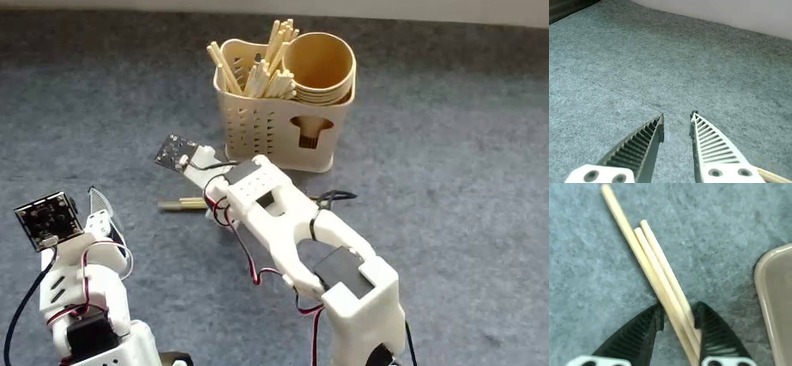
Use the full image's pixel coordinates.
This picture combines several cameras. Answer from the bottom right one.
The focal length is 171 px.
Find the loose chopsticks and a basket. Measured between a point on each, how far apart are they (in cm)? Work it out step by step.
Loose chopsticks: pixel (655, 266), depth ~ 10.9 cm
Basket: pixel (776, 297), depth ~ 11.6 cm
Difference in the image plane ~ 8.4 cm
Depth difference = 11.6 - 10.9 = 0.7 cm
Total distance = sqrt(difference in the image plane**2 + depth difference**2) = sqrt(8.4**2 + 0.7**2) = 8.4 cm
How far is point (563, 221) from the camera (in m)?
0.102
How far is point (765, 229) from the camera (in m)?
0.116
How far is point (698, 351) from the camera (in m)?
0.122
